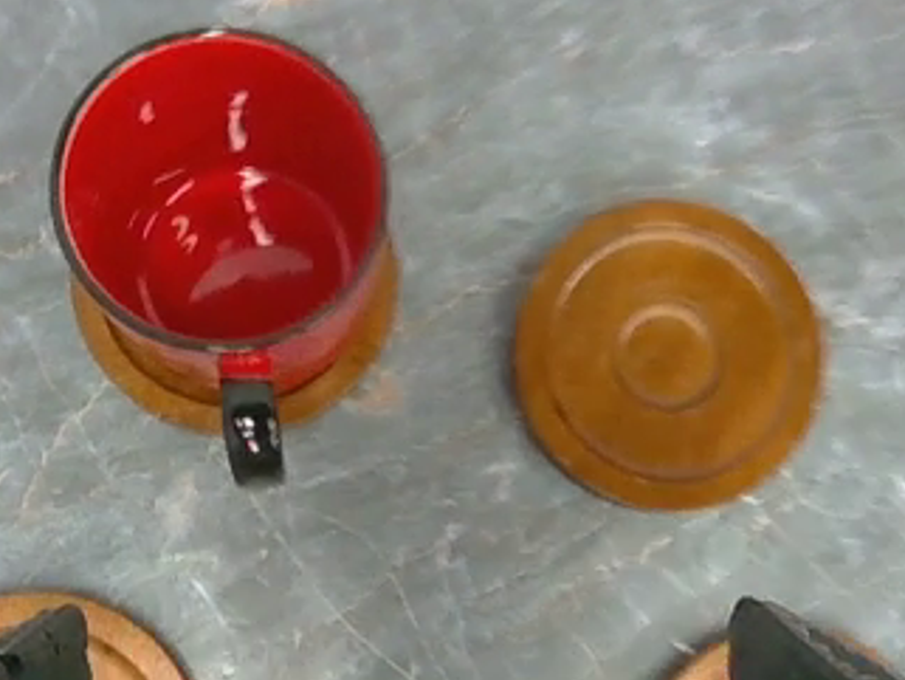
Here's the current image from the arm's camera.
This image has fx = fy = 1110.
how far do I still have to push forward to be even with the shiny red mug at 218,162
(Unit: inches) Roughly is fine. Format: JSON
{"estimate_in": 9}
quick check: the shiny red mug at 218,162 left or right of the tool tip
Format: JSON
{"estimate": "left"}
